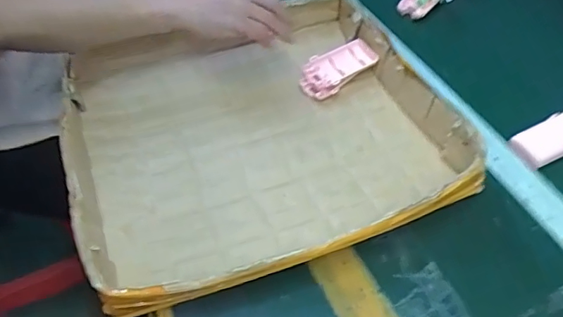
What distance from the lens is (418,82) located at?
63.0 cm

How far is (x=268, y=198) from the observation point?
55.7 centimetres

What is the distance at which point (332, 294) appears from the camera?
0.485 metres

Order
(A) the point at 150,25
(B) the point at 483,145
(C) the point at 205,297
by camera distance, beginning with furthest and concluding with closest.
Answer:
(A) the point at 150,25
(B) the point at 483,145
(C) the point at 205,297

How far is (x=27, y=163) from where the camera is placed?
0.920 meters

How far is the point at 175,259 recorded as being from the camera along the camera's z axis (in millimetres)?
492

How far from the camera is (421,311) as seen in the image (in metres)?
0.479

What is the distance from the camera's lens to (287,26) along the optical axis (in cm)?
62.8

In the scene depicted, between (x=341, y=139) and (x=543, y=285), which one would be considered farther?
(x=341, y=139)

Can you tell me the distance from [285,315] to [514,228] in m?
0.257

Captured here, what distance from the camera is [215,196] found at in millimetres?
556

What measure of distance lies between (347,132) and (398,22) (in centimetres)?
29.9

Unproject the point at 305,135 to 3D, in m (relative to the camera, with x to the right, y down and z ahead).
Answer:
(0.029, -0.029, 0.630)

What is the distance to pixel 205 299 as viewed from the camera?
475mm

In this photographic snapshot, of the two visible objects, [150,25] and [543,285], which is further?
[150,25]

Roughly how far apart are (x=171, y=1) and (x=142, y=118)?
150mm

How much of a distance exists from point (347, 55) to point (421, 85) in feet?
0.386

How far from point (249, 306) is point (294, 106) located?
11.35 inches

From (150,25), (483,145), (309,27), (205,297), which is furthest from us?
(309,27)

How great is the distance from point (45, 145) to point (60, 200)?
138 millimetres

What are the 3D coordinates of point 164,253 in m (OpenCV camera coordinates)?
(-0.115, 0.094, 0.497)

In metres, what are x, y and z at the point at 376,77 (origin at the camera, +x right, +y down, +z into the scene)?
(0.127, -0.109, 0.684)
